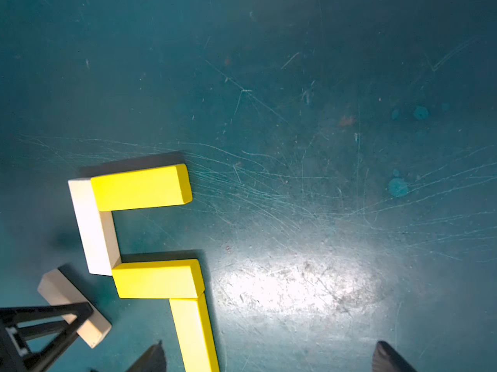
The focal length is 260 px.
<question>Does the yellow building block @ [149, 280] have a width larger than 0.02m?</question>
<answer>yes</answer>
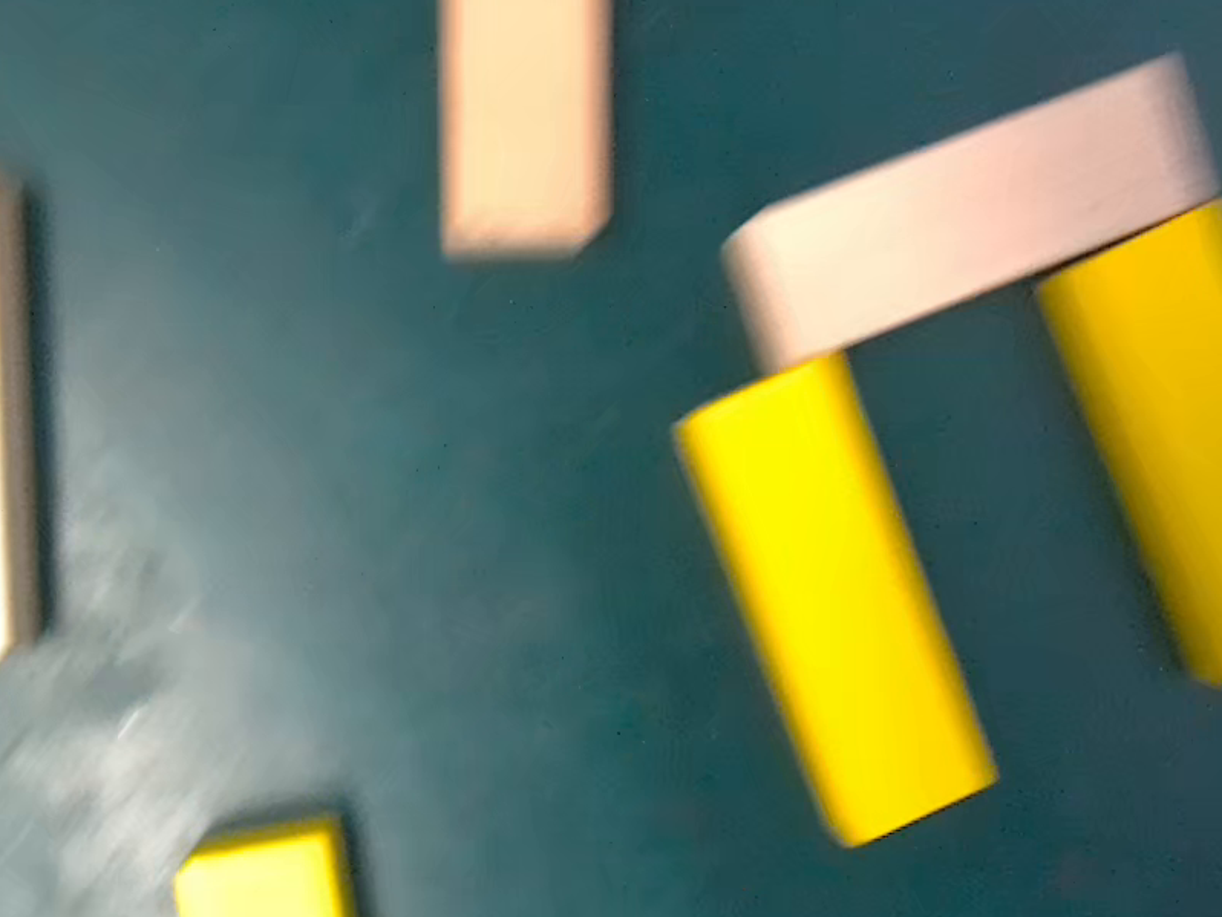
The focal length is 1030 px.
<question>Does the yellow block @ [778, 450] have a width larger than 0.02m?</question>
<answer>yes</answer>
